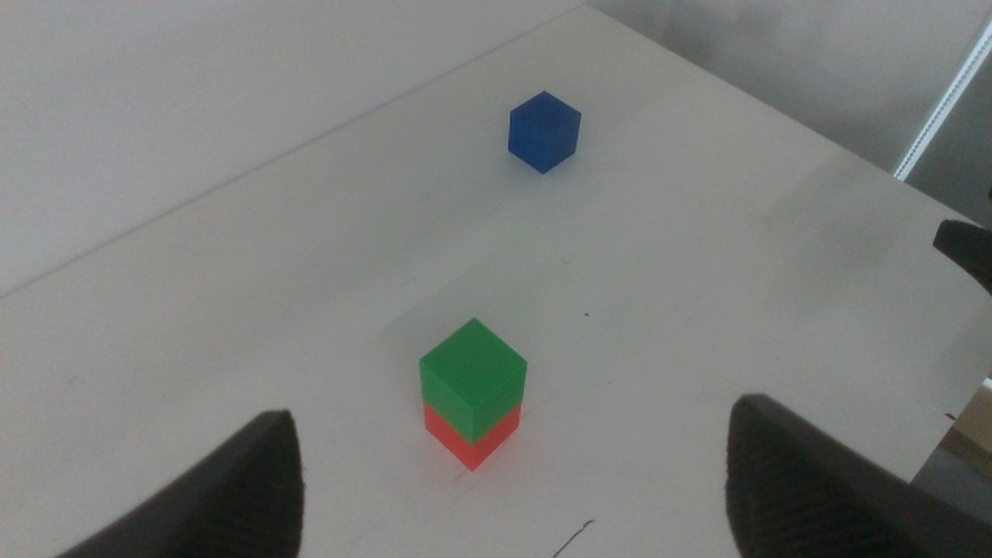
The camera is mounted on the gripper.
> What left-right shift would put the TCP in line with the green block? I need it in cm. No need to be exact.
2 cm left
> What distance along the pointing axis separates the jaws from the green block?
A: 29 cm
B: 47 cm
A
